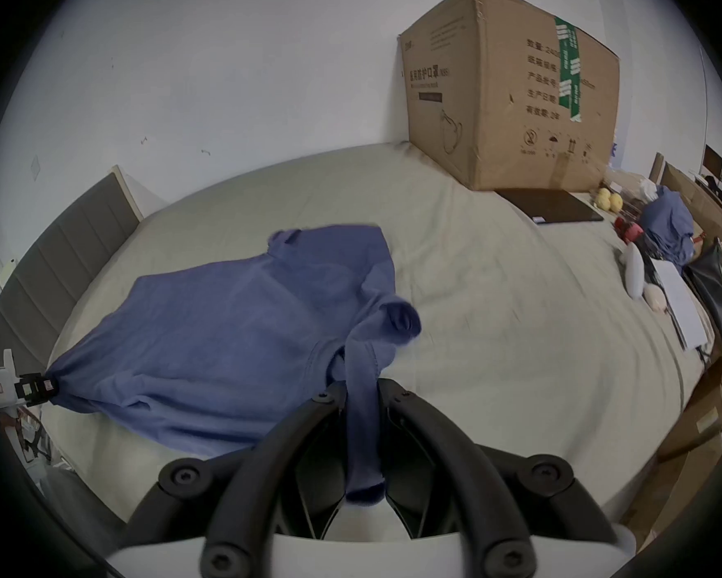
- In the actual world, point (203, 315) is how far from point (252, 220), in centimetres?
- About 34.0 centimetres.
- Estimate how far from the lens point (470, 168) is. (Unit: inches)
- The camera is 17.1 inches from point (470, 168).
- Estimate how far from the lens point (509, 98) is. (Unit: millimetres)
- Somewhere near 311 millimetres.
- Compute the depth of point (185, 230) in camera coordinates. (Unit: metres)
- Point (185, 230) sits about 0.637 metres away.
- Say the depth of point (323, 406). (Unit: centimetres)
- 8.3 centimetres.
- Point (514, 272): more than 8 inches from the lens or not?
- yep
